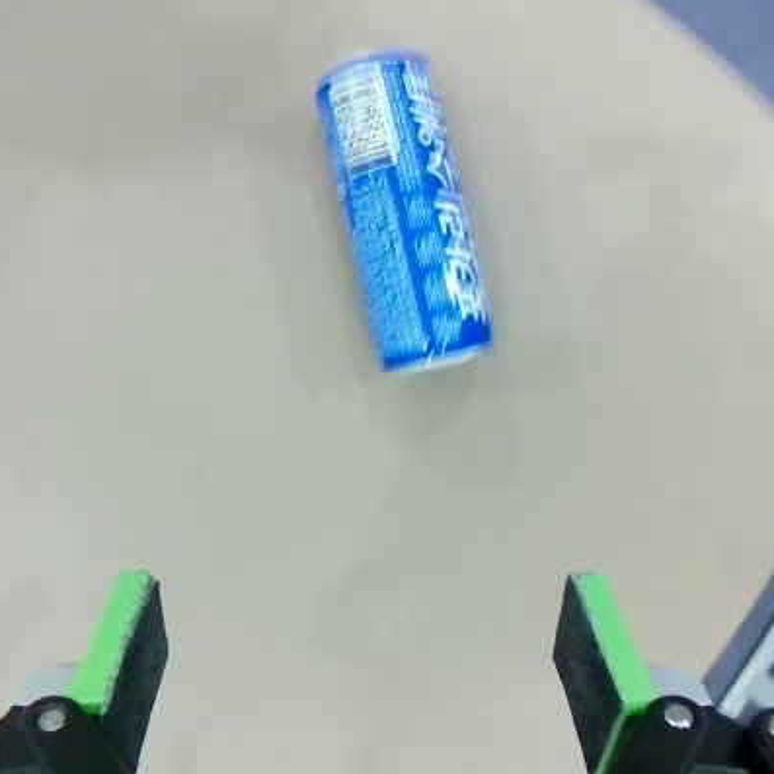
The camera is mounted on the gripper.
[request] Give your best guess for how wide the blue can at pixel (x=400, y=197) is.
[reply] About 0.048 m, judging by the image.
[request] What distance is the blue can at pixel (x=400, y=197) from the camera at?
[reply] About 0.275 m.
